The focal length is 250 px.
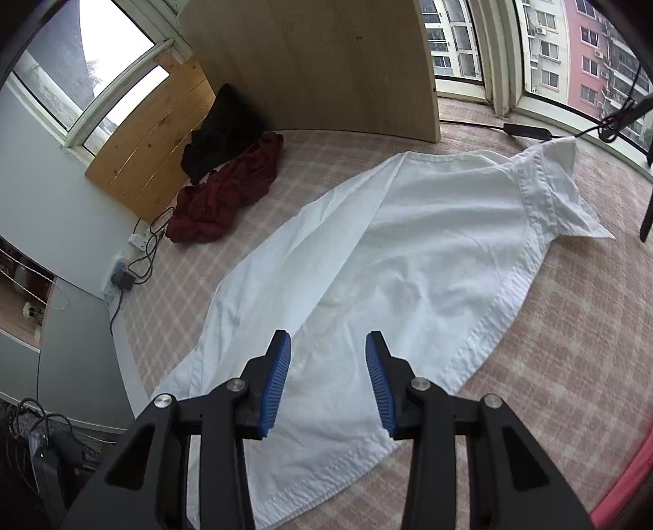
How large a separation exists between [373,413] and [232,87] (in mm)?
661

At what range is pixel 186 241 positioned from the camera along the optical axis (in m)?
0.419

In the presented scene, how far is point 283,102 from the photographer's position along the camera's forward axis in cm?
40.2

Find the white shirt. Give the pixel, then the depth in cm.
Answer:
[408, 252], 22.6 cm

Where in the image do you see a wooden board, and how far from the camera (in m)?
(309, 61), 0.288 m

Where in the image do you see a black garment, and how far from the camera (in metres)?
[225,125], 0.477 metres

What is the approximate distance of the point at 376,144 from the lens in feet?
1.051

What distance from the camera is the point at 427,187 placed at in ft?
0.798

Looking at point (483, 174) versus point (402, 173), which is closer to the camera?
point (483, 174)

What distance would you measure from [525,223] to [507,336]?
0.365 feet

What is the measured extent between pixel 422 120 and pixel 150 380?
1.856 feet

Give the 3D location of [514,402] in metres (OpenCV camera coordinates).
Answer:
(0.139, 0.097, 0.130)

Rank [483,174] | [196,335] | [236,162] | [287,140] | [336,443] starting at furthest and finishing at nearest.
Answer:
[287,140] → [236,162] → [196,335] → [483,174] → [336,443]

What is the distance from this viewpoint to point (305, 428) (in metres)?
0.190

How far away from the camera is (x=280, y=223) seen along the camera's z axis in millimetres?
323

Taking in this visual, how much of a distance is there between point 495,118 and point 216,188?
432 mm

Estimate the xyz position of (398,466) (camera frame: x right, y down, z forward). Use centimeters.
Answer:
(5.4, 14.9, 14.6)

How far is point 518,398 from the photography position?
129 millimetres

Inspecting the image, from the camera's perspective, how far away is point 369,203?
25.1 centimetres

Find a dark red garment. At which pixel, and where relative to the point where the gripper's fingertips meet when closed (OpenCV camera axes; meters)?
[225,195], offset (-0.155, -0.151, 0.212)

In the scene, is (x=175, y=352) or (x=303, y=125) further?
(x=303, y=125)
